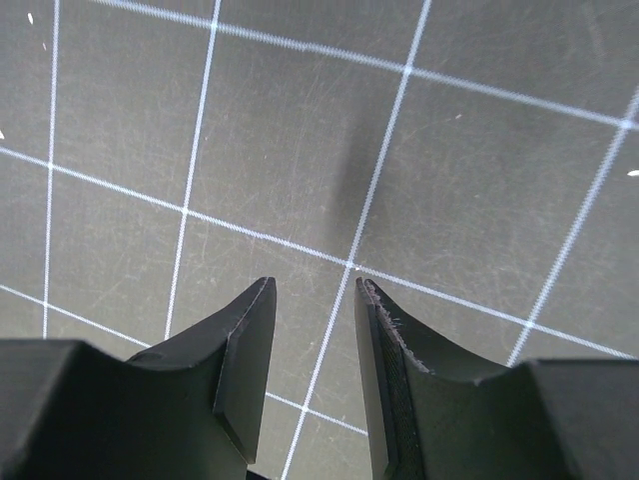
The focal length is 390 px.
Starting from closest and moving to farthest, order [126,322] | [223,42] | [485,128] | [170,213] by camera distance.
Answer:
[485,128]
[223,42]
[170,213]
[126,322]

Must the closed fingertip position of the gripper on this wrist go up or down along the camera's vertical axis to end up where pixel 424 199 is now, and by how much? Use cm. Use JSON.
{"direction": "up", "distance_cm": 3.9}

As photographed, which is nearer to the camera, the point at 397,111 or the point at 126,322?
the point at 397,111

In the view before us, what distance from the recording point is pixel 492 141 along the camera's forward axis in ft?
0.639

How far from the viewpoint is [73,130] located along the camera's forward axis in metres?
0.252

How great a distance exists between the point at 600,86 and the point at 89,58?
280mm

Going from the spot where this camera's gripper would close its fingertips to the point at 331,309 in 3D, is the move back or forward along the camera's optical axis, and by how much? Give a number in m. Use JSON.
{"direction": "forward", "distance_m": 0.090}

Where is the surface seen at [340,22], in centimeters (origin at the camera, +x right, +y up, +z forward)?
(1.0, 11.1, 19.8)

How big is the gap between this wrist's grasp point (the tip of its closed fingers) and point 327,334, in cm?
10.4

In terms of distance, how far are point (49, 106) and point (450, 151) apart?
0.252 meters

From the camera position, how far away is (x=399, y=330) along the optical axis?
0.092 metres

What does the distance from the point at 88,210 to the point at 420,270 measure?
0.223 metres

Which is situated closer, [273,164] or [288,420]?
[273,164]

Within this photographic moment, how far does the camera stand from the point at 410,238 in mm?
217

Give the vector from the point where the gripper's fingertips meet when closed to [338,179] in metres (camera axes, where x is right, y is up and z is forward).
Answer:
(0.013, 0.051, 0.069)

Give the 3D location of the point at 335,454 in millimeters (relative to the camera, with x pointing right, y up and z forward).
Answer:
(10, -147, 266)

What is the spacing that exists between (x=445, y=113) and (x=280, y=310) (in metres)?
0.150

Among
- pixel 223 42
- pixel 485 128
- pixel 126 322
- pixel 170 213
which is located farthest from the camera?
pixel 126 322

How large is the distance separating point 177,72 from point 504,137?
0.184 m

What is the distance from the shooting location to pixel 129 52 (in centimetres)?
22.9

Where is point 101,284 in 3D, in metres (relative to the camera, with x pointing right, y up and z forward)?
(-0.158, -0.032, 0.278)

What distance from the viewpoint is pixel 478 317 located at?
0.718 ft

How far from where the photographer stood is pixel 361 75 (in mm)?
202

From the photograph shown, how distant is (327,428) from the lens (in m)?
0.262

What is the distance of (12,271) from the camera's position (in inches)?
11.66

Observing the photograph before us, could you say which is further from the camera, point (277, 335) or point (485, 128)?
point (277, 335)

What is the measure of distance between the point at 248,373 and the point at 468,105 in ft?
0.549
